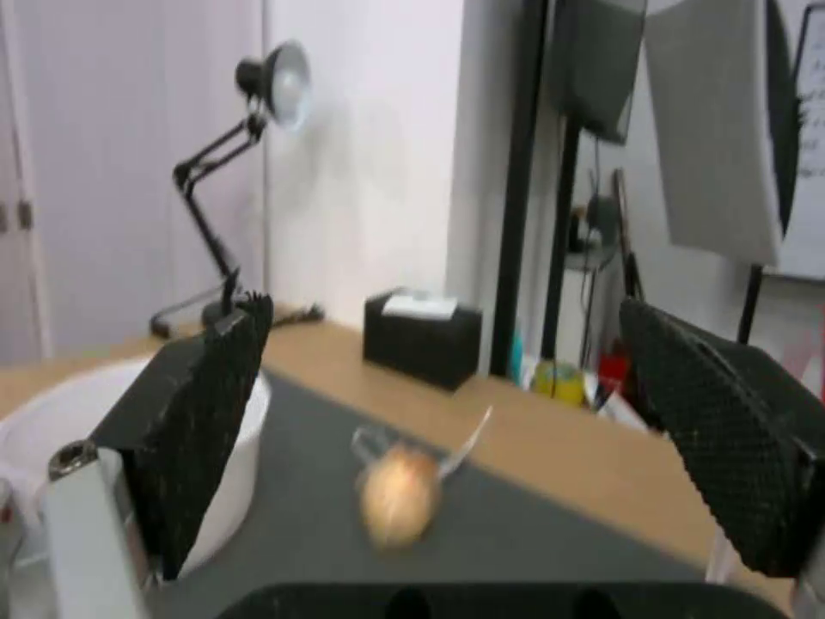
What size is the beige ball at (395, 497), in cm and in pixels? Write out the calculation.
True size ≈ 8.1 cm
Edge pixels: (362, 487), (435, 510)
Apparent size = √((435 - 362)² + (510 - 487)²) = 77 px
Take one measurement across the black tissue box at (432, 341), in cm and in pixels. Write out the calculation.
True size ≈ 22.3 cm
Edge pixels: (364, 323), (478, 354)
Apparent size = √((478 - 364)² + (354 - 323)²) = 118 px
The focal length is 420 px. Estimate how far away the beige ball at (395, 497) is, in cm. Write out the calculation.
Distance from the camera = focal length × true size / apparent size = 420 × 8.1 / 77 = 44.2 cm
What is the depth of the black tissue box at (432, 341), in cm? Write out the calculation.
Distance from the camera = focal length × true size / apparent size = 420 × 22.3 / 118 = 79.4 cm
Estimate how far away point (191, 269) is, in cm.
121.3
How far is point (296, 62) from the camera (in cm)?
80.9
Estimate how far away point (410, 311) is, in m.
0.766
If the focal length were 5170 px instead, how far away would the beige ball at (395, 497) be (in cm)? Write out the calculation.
Distance from the camera = focal length × true size / apparent size = 5170 × 8.1 / 77 = 543.9 cm
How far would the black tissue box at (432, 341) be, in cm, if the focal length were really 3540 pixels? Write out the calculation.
Distance from the camera = focal length × true size / apparent size = 3540 × 22.3 / 118 = 669.0 cm
